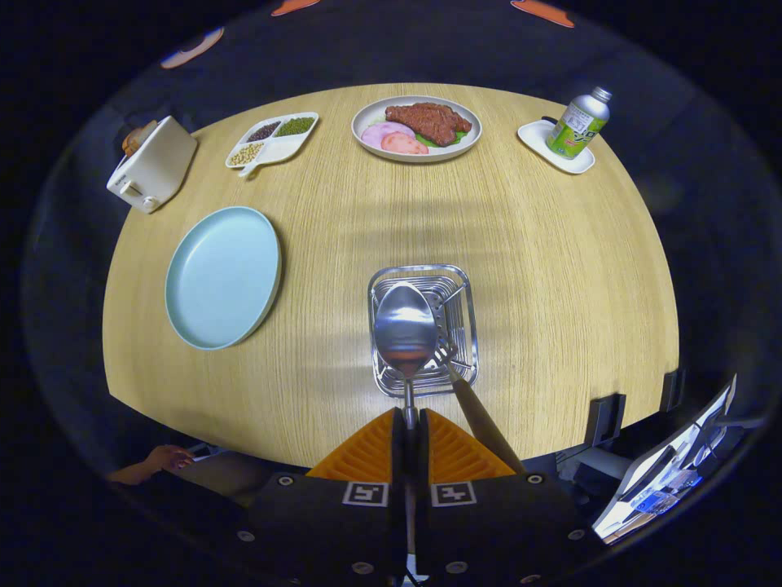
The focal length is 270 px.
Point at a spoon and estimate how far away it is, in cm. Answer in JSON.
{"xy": [406, 328], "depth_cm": 15.2}
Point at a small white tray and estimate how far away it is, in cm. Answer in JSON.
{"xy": [533, 133], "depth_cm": 33.9}
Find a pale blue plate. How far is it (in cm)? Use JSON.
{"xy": [226, 266], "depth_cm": 29.1}
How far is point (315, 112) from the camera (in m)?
0.37
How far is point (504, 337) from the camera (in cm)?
28.2
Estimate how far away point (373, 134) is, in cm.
31.9
